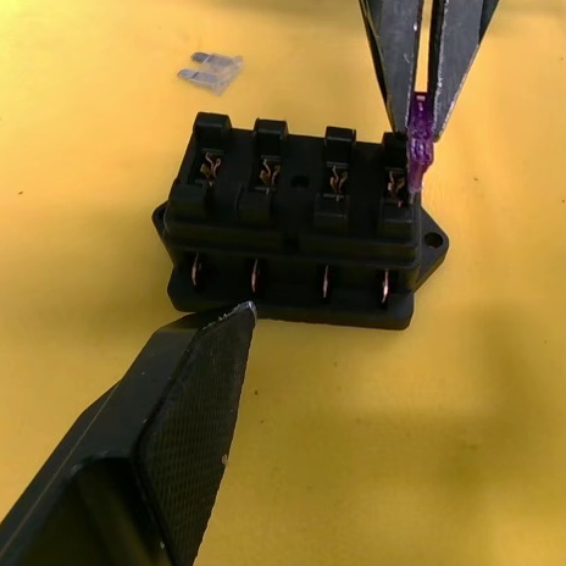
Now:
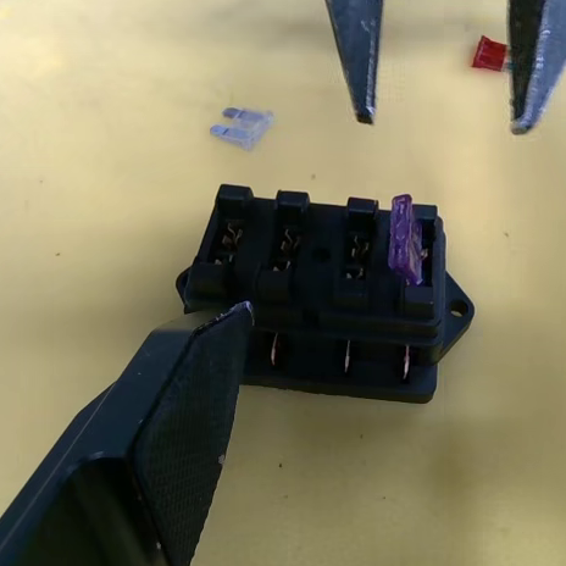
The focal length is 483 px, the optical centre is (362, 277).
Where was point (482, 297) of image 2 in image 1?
[455, 232]
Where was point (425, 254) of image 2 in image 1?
[398, 183]
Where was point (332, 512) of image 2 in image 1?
[309, 434]
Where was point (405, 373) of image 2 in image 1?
[384, 297]
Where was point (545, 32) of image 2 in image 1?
moved
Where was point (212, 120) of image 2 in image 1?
[181, 63]
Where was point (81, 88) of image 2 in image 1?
[39, 28]
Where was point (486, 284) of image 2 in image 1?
[458, 223]
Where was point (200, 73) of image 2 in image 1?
[167, 18]
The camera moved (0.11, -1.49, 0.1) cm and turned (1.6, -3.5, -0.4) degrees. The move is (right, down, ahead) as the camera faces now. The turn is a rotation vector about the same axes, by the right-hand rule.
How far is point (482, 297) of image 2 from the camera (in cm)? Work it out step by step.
Match in image 1: (455, 232)
Lens distortion: small
Corrected for the turn = (455, 232) rotated by (-1.6, 3.5, 0.4) degrees = (486, 246)
Disparity in y = 246 - 297 = -51 px
Pixels from centre = 246 - 277 = -31 px
Depth = (focal length · move down - pixels from centre · move ahead) / disparity = (483 · (-1.49) - (-31) · 0.1) / (-51) = (-719.67 - (-3.1)) / (-51) = -716.57 / (-51) = 14.1 cm
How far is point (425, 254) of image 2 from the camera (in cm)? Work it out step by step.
Match in image 1: (398, 183)
Lens distortion: small
Corrected for the turn = (398, 183) rotated by (-1.6, 3.5, 0.4) degrees = (428, 197)
Disparity in y = 197 - 254 = -57 px
Pixels from centre = 197 - 277 = -80 px
Depth = (focal length · move down - pixels from centre · move ahead) / disparity = (483 · (-1.49) - (-80) · 0.1) / (-57) = (-719.67 - (-8)) / (-57) = -711.67 / (-57) = 12.5 cm
